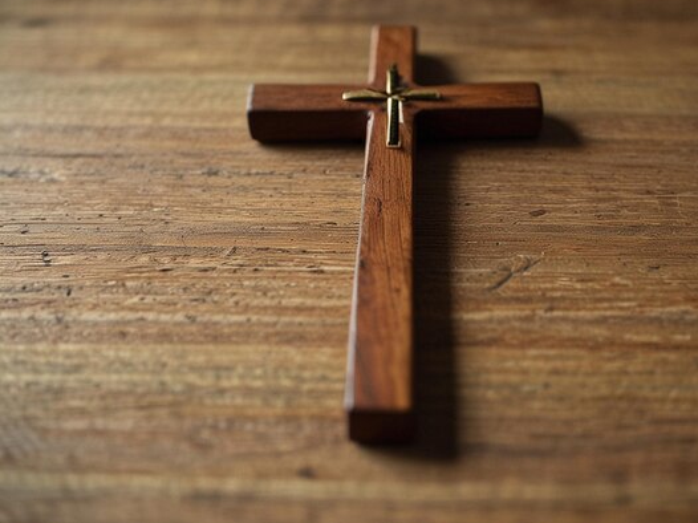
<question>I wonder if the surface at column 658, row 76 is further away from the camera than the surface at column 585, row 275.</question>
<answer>yep</answer>
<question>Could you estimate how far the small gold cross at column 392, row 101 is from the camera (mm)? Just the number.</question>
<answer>518</answer>
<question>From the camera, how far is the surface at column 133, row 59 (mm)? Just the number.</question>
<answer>580</answer>
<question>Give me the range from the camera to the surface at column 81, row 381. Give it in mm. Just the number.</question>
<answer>439</answer>
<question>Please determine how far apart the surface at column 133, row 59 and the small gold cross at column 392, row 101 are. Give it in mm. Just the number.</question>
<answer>127</answer>
